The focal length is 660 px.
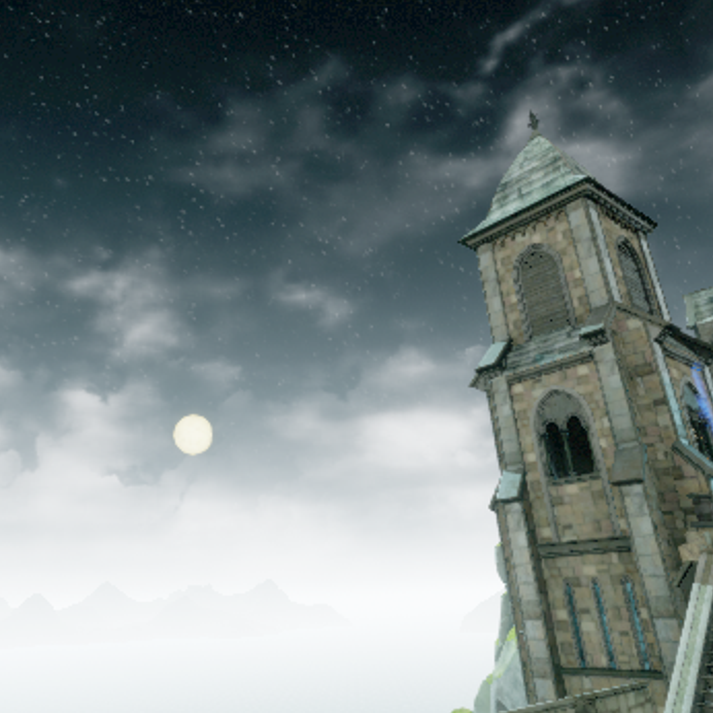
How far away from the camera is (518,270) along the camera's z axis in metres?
27.1

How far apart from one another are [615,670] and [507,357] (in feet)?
34.8

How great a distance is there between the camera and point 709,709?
15589 millimetres

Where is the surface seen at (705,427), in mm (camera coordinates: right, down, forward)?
(11768, 2239, 24441)

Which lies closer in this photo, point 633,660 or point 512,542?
point 633,660

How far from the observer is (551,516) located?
2361 centimetres

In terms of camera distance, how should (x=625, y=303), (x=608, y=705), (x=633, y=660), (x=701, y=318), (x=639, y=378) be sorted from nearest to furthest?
(x=608, y=705) < (x=633, y=660) < (x=639, y=378) < (x=625, y=303) < (x=701, y=318)

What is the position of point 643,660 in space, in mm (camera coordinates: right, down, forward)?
(8138, 8641, 21079)

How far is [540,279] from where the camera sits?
1039 inches

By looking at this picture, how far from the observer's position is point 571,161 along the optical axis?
28538 mm

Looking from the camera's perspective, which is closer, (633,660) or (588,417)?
(633,660)

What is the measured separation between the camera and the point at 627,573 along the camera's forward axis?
21699 millimetres

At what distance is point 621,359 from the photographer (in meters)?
23.1

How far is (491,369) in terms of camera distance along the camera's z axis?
2567 centimetres

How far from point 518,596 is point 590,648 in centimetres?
246

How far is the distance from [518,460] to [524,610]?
4.90m

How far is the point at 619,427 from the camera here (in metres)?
22.5

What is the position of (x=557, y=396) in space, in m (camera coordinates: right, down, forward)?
(6.87, 1.24, 24.34)

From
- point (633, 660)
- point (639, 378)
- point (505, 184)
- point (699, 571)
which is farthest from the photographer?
point (505, 184)

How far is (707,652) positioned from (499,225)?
1655 cm

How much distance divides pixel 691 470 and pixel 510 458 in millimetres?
5731

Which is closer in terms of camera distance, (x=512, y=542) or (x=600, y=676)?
(x=600, y=676)

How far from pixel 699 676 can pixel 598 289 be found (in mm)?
12654
